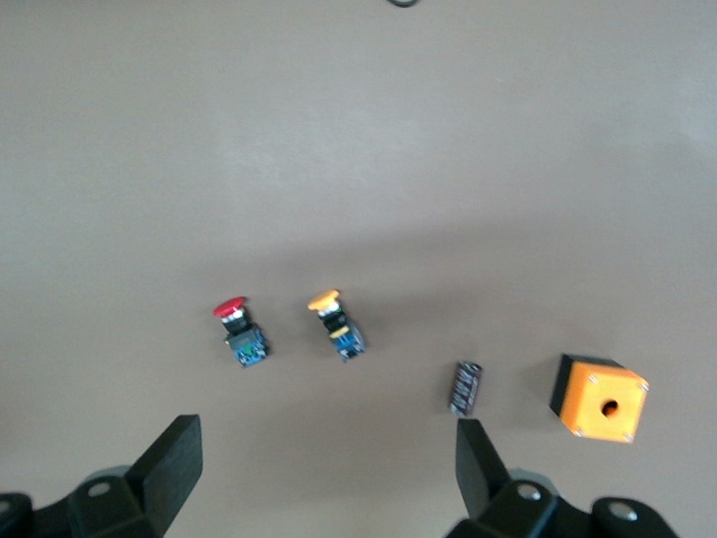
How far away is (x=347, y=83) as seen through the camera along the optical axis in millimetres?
487

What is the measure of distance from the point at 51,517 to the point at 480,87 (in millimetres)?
513

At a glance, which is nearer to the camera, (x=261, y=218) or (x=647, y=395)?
(x=261, y=218)

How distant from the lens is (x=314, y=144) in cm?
49.8

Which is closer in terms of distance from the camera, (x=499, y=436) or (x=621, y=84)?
(x=621, y=84)

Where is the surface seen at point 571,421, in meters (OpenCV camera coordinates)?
(0.249, 0.178, 0.503)

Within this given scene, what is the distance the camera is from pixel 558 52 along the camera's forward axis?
48.3 cm

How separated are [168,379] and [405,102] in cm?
44.3

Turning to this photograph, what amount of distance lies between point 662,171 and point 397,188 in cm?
31.4

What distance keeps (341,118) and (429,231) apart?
16.4cm

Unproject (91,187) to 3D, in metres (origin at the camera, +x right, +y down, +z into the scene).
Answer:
(-0.310, -0.095, 0.504)

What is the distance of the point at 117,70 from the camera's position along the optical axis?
482 millimetres

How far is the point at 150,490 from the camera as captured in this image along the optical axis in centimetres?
11.5

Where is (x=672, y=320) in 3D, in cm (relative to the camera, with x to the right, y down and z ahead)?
(39.6, 6.5, 54.0)

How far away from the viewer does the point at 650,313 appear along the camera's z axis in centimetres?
53.9

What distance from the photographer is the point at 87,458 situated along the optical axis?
0.565 metres

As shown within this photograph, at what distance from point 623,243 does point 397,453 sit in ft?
1.266

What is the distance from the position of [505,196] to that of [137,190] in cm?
43.0

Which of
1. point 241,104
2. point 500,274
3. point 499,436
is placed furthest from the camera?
point 499,436

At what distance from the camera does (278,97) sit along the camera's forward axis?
0.489 metres

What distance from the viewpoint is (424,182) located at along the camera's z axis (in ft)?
1.664

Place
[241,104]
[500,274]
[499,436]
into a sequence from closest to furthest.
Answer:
[241,104] < [500,274] < [499,436]

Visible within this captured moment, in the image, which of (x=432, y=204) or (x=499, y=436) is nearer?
(x=432, y=204)
